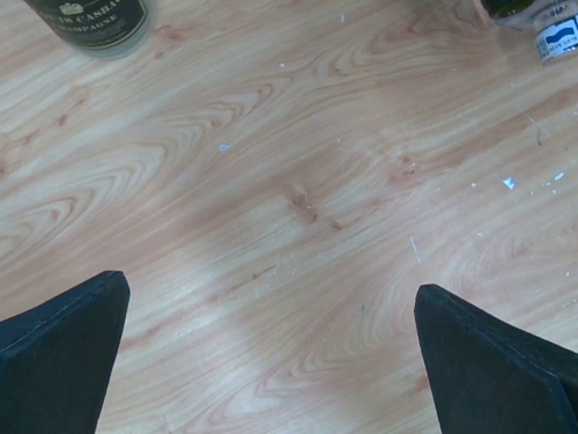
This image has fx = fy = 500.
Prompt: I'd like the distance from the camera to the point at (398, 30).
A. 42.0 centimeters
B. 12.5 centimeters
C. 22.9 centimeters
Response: A

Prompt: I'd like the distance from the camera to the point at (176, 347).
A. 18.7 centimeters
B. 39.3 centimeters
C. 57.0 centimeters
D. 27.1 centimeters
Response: B

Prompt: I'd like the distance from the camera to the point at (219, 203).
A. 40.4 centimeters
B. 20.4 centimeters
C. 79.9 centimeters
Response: A

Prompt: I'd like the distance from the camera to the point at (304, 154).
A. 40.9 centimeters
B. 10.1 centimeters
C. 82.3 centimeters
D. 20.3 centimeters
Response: A

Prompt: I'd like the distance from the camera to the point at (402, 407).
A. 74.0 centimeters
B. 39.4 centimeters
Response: B

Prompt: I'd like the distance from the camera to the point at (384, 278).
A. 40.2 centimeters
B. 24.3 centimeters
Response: A

